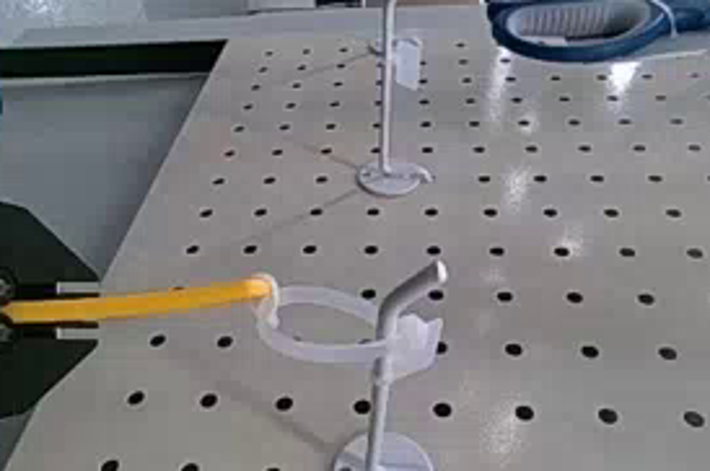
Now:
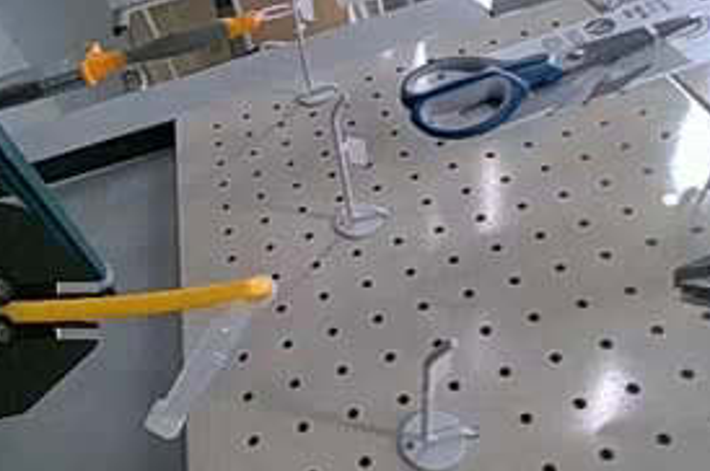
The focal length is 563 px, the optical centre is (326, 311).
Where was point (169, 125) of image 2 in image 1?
[219, 44]
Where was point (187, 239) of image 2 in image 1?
[179, 150]
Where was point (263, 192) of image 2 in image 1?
[288, 124]
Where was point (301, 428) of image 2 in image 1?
[205, 401]
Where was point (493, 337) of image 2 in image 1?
[521, 358]
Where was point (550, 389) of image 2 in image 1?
[586, 457]
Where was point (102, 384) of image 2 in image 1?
hidden
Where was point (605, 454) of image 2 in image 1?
out of view
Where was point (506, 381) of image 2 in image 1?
[522, 426]
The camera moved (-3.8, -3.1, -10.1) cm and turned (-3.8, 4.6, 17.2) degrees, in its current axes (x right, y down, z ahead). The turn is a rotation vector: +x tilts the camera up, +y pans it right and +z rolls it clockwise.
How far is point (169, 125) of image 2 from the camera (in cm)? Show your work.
Same point in image 1: (219, 44)
Lens distortion: small
Corrected for the turn = (219, 44) rotated by (3.8, -4.6, -17.2) degrees = (83, 44)
Parallax in x = 83 - 169 = -86 px
Pixels from centre = 83 - 326 = -243 px
Depth = (focal length · move right - pixels from centre · move ahead) / parallax = (563 · (-3.8) - (-243) · (-10.1)) / (-86) = (-2139.4 - 2454.3) / (-86) = -4593.7 / (-86) = 53.4 cm
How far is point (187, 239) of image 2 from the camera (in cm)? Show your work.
Same point in image 1: (179, 150)
Lens distortion: small
Corrected for the turn = (179, 150) rotated by (3.8, -4.6, -17.2) degrees = (78, 165)
Parallax in x = 78 - 187 = -109 px
Pixels from centre = 78 - 326 = -248 px
Depth = (focal length · move right - pixels from centre · move ahead) / parallax = (563 · (-3.8) - (-248) · (-10.1)) / (-109) = (-2139.4 - 2504.8) / (-109) = -4644.2 / (-109) = 42.6 cm
